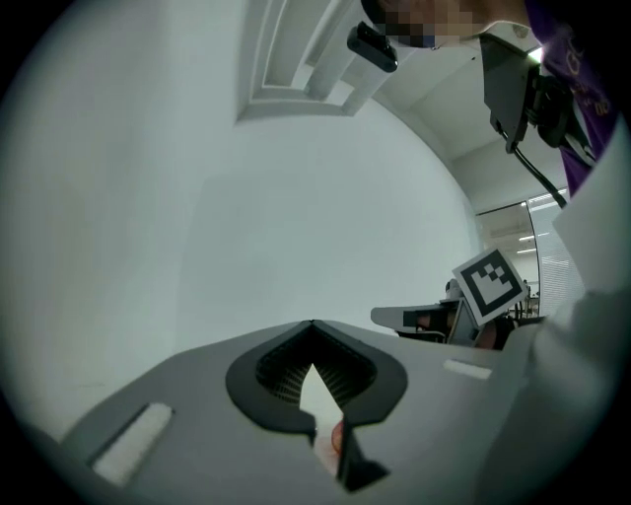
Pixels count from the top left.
Please tell me the depth of the surface at column 220, row 270 as seen from the camera. [inches]

14.5 inches.

How far into the scene is the surface at column 348, row 244, counting from the camera in inches?

20.5 inches.

Where along the depth axis is the surface at column 349, row 252, counting from the camera in inches?

20.3 inches.

Work out how much farther the surface at column 448, row 249 lies from the camera than the surface at column 371, row 203 does. [inches]

8.8 inches.

which is nearer, the surface at column 280, row 263 or the surface at column 391, row 198

The surface at column 280, row 263.

Estimate the distance that separates the surface at column 391, row 198 and the surface at column 371, row 203. [inches]

6.5 inches.

